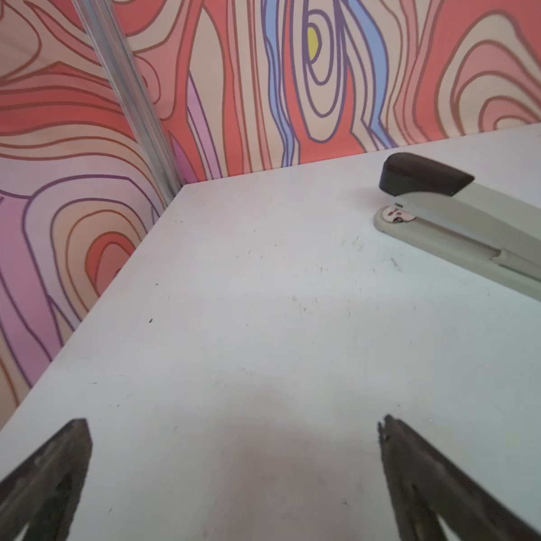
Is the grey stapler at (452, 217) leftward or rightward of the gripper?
Right, judging by the image.

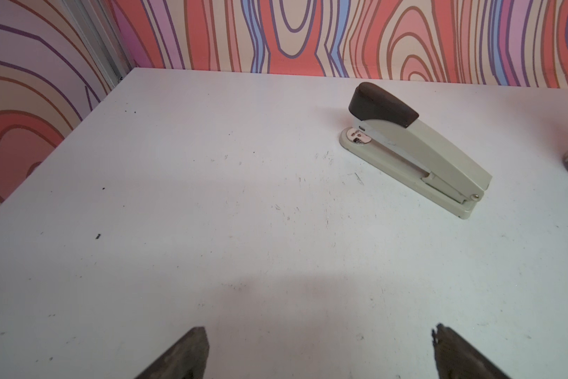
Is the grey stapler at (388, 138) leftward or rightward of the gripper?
Right, judging by the image.

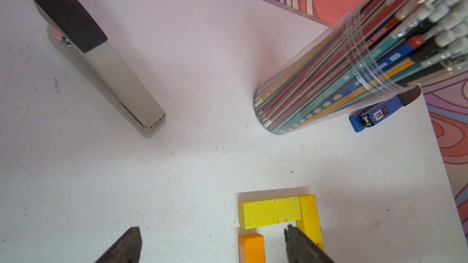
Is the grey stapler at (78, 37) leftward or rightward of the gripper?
Left, judging by the image.

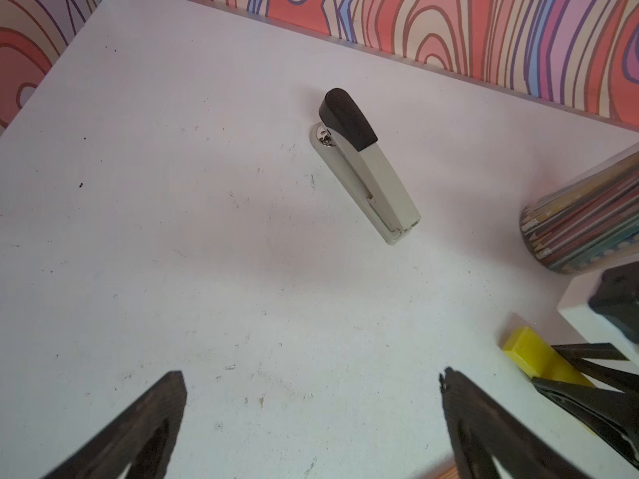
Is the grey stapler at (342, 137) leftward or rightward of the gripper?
Right, judging by the image.

